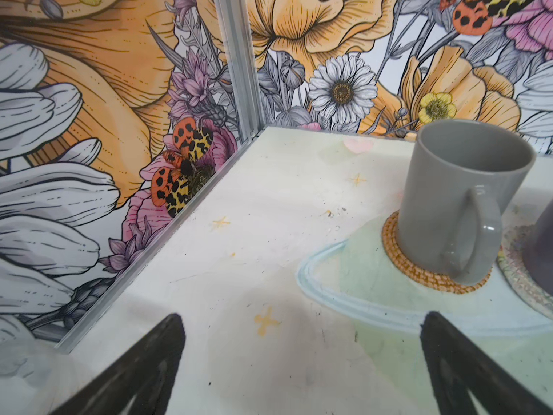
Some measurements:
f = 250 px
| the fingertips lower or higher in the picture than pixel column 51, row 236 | lower |
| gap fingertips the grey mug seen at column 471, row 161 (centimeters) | 21.9 |
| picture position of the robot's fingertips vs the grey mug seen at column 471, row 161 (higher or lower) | lower |
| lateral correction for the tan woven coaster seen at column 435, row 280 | right |
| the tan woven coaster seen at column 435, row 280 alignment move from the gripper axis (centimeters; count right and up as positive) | 12.7, -9.0 |
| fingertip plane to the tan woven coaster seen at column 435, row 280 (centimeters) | 10.9 |
